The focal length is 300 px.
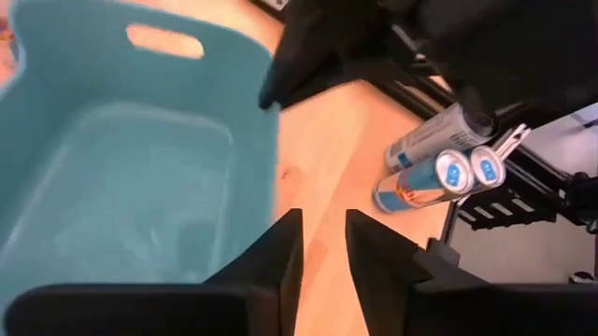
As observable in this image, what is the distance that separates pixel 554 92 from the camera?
95 mm

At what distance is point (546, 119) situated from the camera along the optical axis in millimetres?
438

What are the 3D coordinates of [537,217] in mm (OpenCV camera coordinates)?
(462, 90, 585)

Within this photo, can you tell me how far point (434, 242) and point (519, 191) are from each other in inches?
9.86

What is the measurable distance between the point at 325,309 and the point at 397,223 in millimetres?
164

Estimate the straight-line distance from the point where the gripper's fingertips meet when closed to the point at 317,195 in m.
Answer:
0.313

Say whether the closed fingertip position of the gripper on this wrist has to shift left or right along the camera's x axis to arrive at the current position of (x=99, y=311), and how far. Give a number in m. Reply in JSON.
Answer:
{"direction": "left", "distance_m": 0.034}

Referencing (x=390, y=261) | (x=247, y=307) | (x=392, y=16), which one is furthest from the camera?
(x=392, y=16)

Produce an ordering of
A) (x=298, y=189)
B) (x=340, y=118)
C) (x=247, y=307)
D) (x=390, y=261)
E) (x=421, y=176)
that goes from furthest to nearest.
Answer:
(x=340, y=118), (x=298, y=189), (x=421, y=176), (x=390, y=261), (x=247, y=307)

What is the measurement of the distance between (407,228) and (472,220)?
0.336m

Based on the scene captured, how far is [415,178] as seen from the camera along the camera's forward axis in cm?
36.4

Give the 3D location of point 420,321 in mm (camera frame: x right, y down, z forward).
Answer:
(24, 30, 61)

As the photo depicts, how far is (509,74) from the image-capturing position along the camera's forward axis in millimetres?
96

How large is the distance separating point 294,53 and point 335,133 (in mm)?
321

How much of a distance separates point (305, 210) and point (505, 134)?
0.323m

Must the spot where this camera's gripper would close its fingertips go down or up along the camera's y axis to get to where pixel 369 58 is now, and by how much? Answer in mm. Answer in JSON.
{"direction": "up", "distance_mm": 74}

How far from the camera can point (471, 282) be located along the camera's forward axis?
2.27 inches

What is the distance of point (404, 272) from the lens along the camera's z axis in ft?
0.217

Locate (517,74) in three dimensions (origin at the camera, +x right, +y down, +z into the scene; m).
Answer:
(0.069, -0.031, 0.095)

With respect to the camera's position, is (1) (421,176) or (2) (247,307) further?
(1) (421,176)

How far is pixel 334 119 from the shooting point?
47.1 cm

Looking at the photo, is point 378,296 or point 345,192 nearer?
point 378,296

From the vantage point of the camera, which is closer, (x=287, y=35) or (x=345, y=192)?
(x=287, y=35)

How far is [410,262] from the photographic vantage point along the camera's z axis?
0.067 metres

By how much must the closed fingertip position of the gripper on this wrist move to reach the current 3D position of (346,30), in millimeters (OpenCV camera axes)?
(10, -83, 27)

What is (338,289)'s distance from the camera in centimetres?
39.2

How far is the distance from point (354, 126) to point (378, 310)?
0.415 m
